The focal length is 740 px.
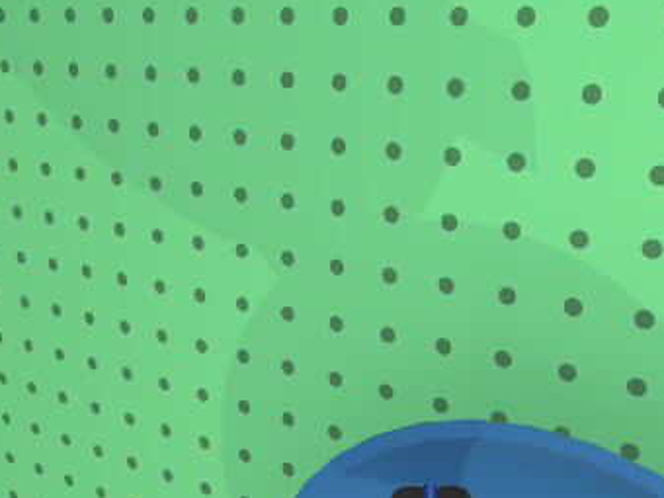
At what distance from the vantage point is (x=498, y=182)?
0.412ft

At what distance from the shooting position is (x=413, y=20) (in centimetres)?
12.9

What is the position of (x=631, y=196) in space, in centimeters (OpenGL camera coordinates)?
(4.8, 0.8, -11.4)

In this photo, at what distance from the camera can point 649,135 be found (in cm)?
11.1

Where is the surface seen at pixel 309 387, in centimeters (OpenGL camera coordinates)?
(-0.4, -2.9, -15.7)

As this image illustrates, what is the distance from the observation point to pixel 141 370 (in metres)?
0.185

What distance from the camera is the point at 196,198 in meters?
0.165

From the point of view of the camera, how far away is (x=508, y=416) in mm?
133

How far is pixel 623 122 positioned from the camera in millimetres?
112

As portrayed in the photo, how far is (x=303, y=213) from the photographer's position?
5.90 inches

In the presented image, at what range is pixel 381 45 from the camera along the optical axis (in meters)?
0.133
